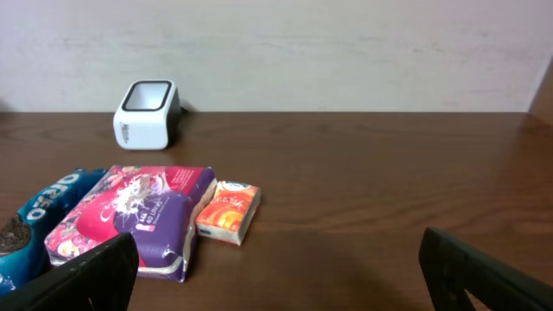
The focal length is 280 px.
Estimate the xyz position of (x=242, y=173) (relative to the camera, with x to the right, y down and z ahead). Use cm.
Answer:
(-4.6, 2.8, 41.1)

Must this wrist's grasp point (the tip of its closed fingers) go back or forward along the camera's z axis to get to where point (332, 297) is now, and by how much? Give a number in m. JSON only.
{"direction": "forward", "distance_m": 0.153}

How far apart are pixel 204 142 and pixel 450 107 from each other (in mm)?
511

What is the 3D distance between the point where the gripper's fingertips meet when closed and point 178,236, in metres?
0.181

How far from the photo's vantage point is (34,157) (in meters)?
0.449

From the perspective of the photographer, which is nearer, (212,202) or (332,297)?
(332,297)

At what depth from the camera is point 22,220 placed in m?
0.270

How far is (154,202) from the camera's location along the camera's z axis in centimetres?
27.2

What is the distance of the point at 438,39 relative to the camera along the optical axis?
0.521 meters

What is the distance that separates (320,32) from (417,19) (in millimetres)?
175

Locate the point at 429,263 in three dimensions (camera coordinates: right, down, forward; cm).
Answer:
(5.1, 3.6, 9.1)

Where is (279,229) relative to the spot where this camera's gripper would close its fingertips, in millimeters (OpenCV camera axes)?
(6, 50, 222)

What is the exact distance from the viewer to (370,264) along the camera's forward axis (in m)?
0.276

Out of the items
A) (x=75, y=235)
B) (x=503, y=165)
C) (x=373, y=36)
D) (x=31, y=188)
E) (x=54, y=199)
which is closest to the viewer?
(x=75, y=235)

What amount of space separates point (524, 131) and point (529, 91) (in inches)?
4.72

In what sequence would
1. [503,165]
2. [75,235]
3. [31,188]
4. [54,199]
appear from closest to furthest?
[75,235] → [54,199] → [31,188] → [503,165]

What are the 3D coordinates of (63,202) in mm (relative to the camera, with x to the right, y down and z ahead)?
(-232, 53, 307)

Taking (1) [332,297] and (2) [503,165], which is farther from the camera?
(2) [503,165]

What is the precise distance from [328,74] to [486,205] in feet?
1.129

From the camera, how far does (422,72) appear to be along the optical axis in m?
0.553

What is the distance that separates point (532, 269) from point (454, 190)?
0.121 metres

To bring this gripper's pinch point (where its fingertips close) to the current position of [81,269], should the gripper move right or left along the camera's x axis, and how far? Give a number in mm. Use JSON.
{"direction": "left", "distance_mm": 49}

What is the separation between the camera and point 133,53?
541 millimetres

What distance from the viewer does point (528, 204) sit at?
347 mm

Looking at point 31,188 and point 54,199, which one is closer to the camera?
point 54,199

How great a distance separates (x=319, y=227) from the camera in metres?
0.318

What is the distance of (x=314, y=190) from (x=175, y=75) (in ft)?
1.233
